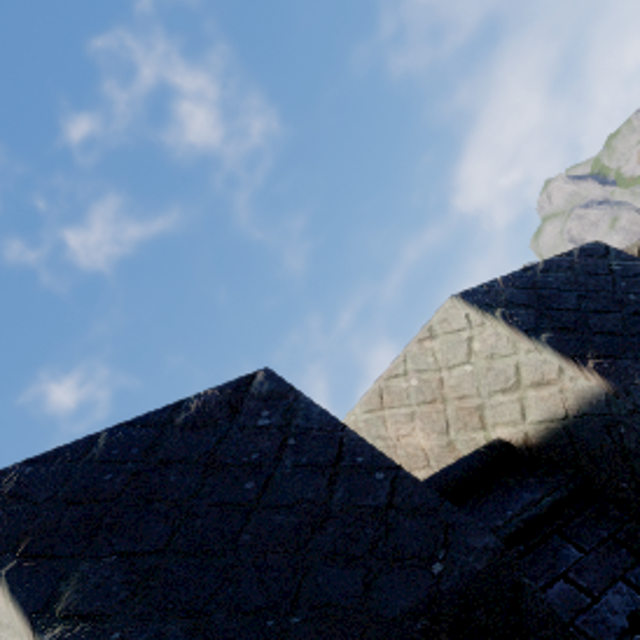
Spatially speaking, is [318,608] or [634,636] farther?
[634,636]

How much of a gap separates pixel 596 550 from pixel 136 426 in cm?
196

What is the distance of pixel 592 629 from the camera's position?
274cm

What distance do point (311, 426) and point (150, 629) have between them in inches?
40.6

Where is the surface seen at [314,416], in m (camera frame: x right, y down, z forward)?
(-0.03, 0.37, 2.73)

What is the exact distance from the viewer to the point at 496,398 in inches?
145

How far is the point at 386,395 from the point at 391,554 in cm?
204

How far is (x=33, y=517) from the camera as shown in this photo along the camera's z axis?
209cm

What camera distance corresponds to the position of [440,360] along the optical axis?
3.88 m

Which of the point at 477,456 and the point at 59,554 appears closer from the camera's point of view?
the point at 59,554

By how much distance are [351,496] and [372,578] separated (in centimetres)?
34

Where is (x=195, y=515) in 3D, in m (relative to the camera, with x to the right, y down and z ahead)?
(-0.39, 0.61, 2.21)

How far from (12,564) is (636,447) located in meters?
2.52

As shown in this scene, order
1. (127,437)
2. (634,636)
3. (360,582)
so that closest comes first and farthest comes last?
(360,582) → (127,437) → (634,636)

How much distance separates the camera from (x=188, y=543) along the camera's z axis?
2104 mm

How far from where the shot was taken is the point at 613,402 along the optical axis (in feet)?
10.7

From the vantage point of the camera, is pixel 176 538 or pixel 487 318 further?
pixel 487 318

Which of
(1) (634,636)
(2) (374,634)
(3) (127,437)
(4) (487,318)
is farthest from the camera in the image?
(4) (487,318)

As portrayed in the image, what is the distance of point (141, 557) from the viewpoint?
2030 mm

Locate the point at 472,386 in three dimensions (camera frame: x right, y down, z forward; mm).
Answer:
(737, 358, 3769)

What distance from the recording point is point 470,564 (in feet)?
7.30

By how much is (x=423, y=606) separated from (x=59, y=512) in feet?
3.62

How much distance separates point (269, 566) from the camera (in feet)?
6.83
